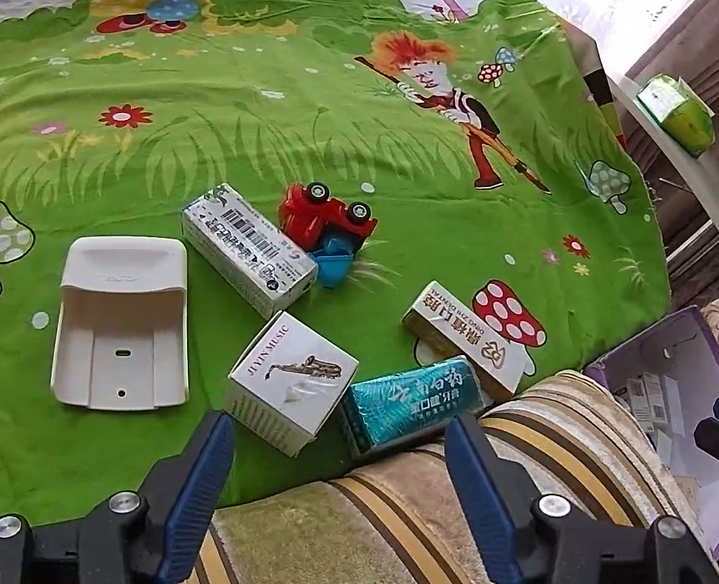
Of pixel <591, 44> and pixel <266, 546>, which one is farther from the camera?
(a) pixel <591, 44>
(b) pixel <266, 546>
-> (a) pixel <591, 44>
Of pixel <672, 492> and pixel <648, 362>, which one is farther from the camera?
(a) pixel <648, 362>
(b) pixel <672, 492>
-> (a) pixel <648, 362>
Of pixel <475, 320> and pixel <255, 533>, which one is farther from the camera?
(a) pixel <255, 533>
(b) pixel <475, 320>
-> (b) pixel <475, 320>
What's the as-the-crow-flies distance from pixel <591, 44> to pixel <672, 492>?
(a) 94.2 centimetres
(b) 28.3 centimetres
(c) 51.6 centimetres
-> (c) 51.6 centimetres
